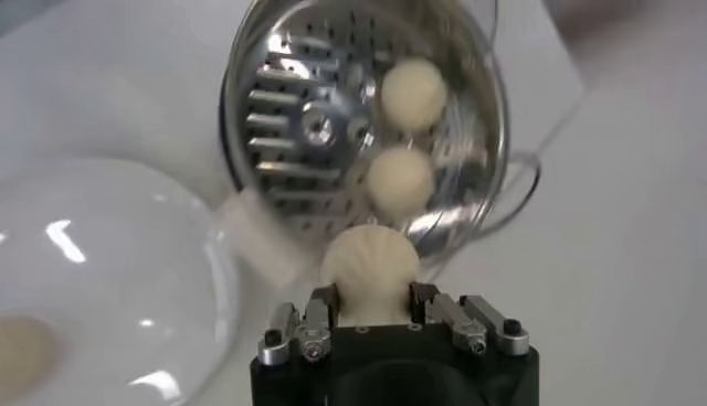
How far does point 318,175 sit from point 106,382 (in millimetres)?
352

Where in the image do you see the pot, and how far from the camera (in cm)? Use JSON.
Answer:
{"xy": [474, 65], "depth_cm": 40.8}

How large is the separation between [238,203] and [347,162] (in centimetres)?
13.5

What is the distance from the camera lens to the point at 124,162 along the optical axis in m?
0.417

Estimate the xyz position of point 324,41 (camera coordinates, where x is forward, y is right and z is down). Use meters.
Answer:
(0.384, -0.034, -0.178)

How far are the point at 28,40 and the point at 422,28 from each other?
43.1 centimetres

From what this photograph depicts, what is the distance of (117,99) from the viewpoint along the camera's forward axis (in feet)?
1.404

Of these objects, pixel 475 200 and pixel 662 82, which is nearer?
pixel 475 200

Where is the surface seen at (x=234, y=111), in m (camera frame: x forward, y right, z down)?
(0.340, -0.114, -0.092)

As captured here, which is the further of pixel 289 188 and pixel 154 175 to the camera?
pixel 154 175

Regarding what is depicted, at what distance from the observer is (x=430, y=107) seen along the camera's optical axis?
1.277 ft

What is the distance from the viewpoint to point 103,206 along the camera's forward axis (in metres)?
0.419

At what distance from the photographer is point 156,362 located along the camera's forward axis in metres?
0.448

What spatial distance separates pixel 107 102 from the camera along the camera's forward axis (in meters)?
0.423

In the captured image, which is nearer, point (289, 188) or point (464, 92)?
point (289, 188)

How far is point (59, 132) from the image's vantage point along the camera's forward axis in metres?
0.403

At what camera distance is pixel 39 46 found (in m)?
0.394

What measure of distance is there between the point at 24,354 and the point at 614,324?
3.237ft
